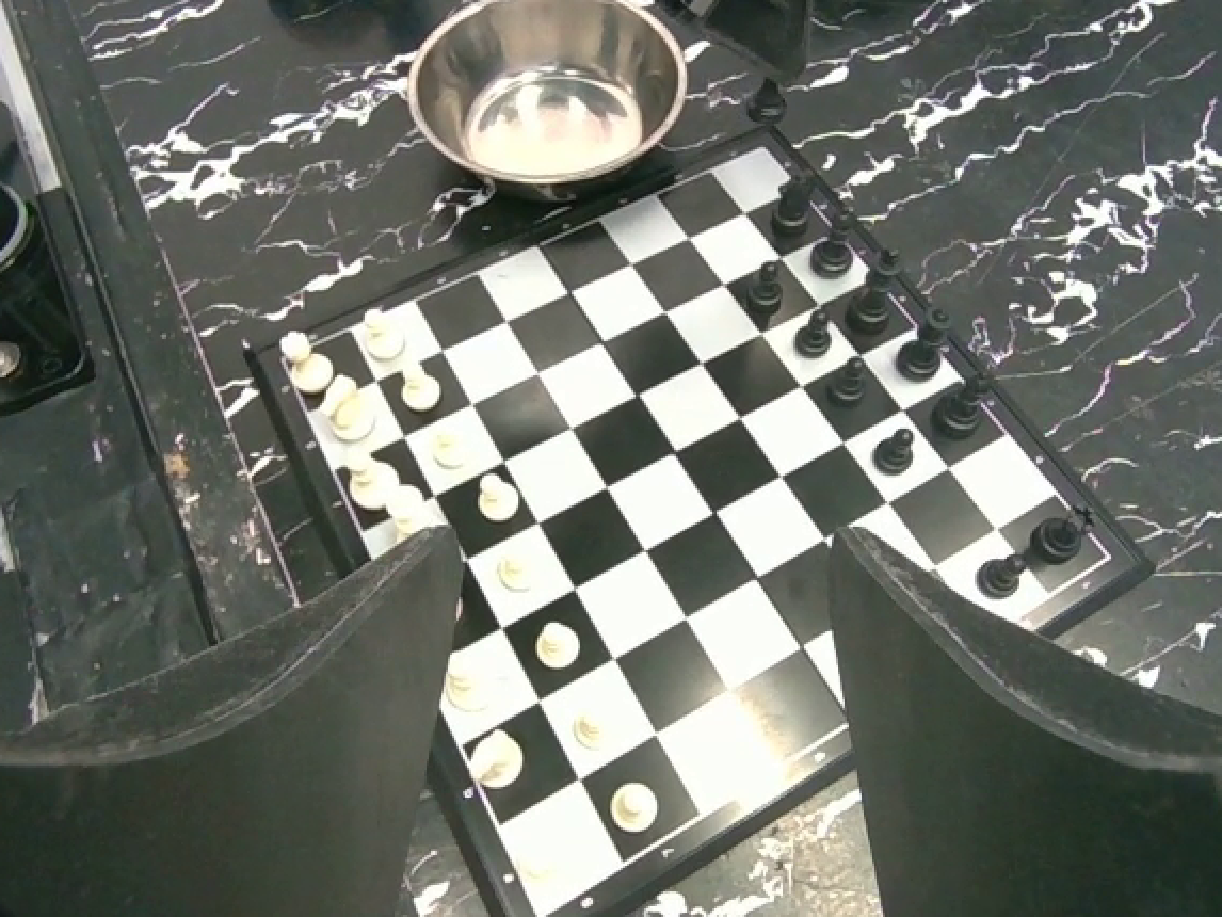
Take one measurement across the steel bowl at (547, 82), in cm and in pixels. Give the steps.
Physical span: about 12.3 cm
Edge pixels: (467, 167), (630, 4)
Span in pixels = sqrt((630 - 467)^2 + (167 - 4)^2) = 231 px
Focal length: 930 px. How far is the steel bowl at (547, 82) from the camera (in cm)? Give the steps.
Depth = focal length * physical span / span in pixels = 930 * 12.3 / 231 = 49.5 cm
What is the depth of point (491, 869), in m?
0.315
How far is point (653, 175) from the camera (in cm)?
46.2
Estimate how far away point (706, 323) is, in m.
0.419
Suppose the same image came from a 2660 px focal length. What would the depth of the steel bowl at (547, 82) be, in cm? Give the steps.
Depth = focal length * physical span / span in pixels = 2660 * 12.3 / 231 = 141.6 cm
